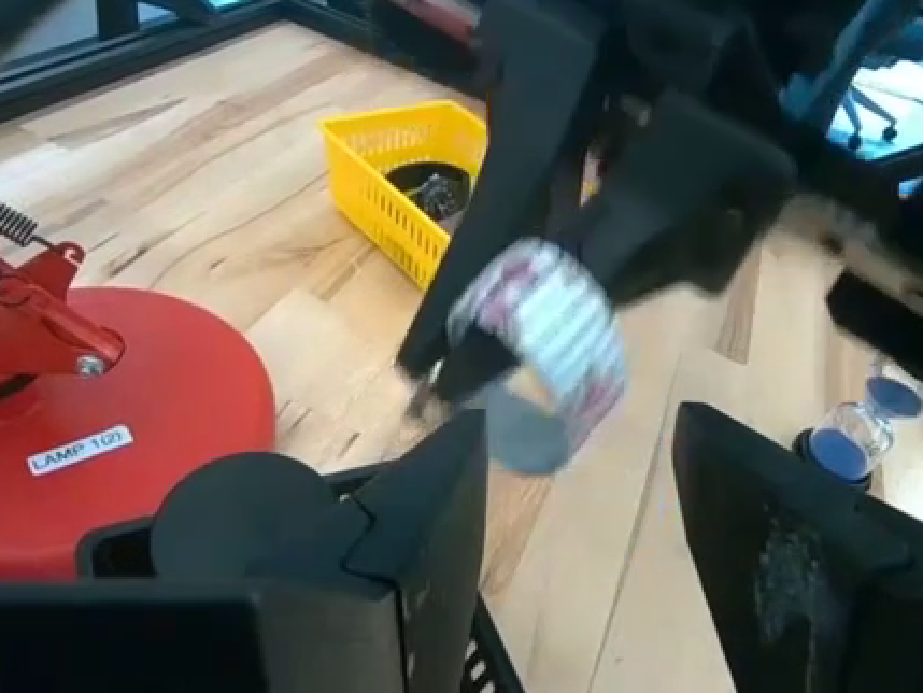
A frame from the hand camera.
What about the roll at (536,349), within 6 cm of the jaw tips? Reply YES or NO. YES
